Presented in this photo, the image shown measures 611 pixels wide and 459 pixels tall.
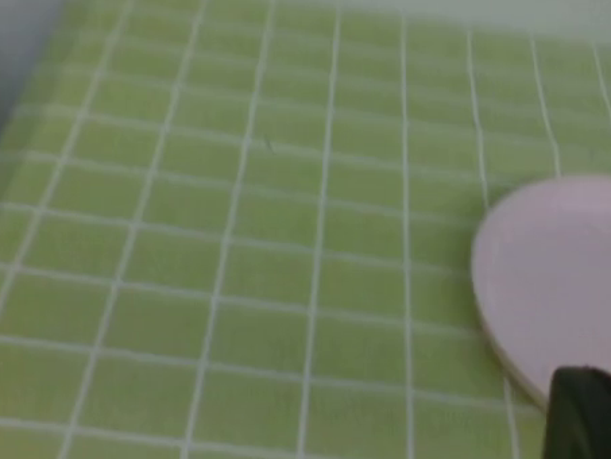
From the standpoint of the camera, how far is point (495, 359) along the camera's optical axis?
0.391 meters

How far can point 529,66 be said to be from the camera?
0.561 meters

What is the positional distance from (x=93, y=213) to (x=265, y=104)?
136mm

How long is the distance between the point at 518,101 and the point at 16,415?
36.0 cm

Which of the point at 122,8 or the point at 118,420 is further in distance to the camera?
the point at 122,8

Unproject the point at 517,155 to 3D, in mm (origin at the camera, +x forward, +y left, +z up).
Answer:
(493, -127, 44)

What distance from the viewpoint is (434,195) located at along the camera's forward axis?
461 millimetres

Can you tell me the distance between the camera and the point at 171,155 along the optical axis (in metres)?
0.457

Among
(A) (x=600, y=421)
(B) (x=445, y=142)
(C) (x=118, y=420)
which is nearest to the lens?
(A) (x=600, y=421)

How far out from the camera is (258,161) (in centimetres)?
46.3

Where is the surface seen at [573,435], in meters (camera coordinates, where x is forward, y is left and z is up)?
(0.101, -0.033, -0.025)

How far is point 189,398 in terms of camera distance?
352mm

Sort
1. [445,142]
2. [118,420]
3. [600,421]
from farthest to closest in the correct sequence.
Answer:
[445,142] > [118,420] > [600,421]

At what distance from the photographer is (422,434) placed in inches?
14.04

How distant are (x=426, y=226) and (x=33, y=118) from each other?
23.0 cm

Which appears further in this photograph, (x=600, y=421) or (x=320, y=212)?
(x=320, y=212)

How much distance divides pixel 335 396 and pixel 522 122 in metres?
0.243

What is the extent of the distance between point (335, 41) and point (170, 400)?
0.298 meters

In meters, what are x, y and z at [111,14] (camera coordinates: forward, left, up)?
(0.544, 0.130, 0.144)

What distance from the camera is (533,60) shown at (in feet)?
1.857

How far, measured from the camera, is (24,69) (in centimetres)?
59.9

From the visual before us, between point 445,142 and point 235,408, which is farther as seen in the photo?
point 445,142

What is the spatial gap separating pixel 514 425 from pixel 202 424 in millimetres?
138
